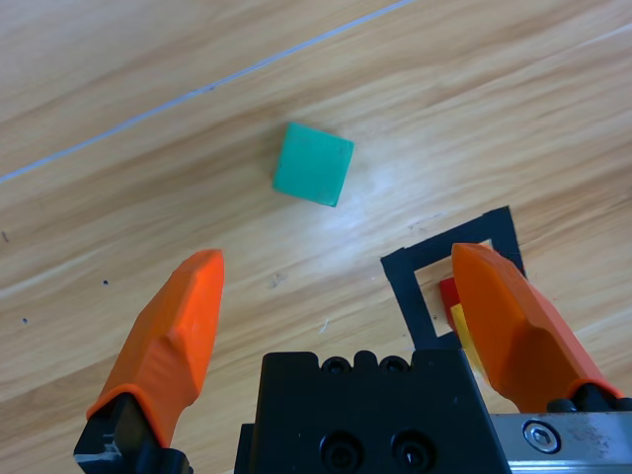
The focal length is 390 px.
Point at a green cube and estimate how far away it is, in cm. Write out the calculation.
Pixel: (313, 162)
Opposite edges: (278, 154), (345, 175)
Apparent size = sqrt((345 - 278)^2 + (175 - 154)^2) = 70 px
Actual size ≈ 4.1 cm
Distance = focal length * actual size / apparent size = 390 * 4.1 / 70 = 22.8 cm
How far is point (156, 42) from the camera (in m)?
0.24
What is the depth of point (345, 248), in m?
0.28
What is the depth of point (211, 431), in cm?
32.0
